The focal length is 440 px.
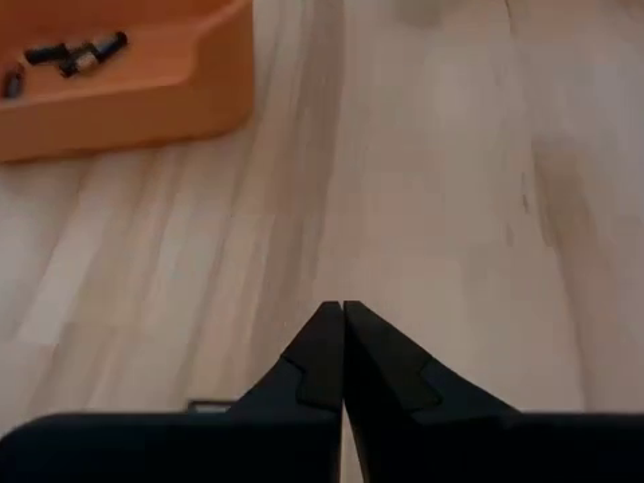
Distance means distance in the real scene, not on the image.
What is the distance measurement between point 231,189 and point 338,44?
140mm

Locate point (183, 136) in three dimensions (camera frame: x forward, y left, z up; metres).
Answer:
(0.253, 0.083, 0.062)

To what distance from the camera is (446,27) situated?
12.17 inches

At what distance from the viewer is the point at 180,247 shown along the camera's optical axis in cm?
22.1

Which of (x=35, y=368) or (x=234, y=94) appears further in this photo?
(x=234, y=94)

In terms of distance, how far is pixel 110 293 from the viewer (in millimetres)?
209

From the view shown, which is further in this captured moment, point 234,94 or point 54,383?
point 234,94

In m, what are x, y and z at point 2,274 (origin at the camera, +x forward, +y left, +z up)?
(0.216, 0.167, -0.017)

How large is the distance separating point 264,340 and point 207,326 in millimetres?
28

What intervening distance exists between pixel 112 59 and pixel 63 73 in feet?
0.111

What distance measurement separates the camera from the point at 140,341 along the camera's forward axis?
0.196 meters

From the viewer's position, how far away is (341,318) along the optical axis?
0.094 meters

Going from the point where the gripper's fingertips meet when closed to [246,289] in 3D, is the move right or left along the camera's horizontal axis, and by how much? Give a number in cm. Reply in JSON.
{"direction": "left", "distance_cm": 4.1}

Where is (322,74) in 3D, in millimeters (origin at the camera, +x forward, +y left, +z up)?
(288, 0, 110)

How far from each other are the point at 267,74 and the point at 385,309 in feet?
0.595

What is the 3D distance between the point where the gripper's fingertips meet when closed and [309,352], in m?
0.034

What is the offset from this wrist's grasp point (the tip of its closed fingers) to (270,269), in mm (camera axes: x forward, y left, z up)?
(104, 30, 7)

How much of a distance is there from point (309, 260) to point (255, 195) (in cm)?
5.1

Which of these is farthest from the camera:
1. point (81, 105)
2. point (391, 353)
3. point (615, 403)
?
point (81, 105)

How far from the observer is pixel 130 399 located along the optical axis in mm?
182

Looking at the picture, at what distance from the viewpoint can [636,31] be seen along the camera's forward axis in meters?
0.298

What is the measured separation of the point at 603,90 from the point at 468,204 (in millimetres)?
124

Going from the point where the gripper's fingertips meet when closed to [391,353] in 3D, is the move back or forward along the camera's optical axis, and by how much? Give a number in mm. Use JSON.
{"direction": "back", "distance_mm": 33}

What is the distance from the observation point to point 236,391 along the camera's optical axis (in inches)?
7.21

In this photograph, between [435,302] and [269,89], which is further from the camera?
[269,89]

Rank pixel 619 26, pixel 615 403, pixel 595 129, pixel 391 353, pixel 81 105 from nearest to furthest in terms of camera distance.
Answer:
pixel 391 353
pixel 615 403
pixel 81 105
pixel 595 129
pixel 619 26

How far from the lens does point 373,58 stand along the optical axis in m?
0.294
